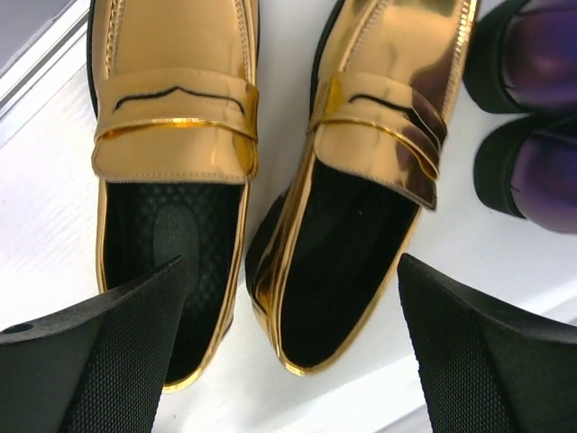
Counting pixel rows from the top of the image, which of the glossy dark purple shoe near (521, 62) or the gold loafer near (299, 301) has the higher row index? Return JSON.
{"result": "the gold loafer"}
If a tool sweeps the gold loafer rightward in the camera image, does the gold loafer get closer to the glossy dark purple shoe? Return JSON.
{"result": "yes"}
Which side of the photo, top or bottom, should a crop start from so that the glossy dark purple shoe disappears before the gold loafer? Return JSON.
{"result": "top"}
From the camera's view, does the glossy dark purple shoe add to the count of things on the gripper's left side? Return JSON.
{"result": "no"}
